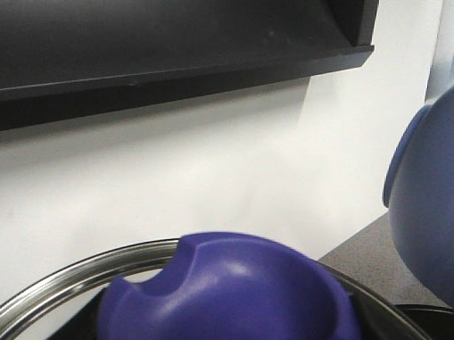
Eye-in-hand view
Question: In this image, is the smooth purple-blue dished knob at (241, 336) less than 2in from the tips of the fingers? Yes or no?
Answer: Yes

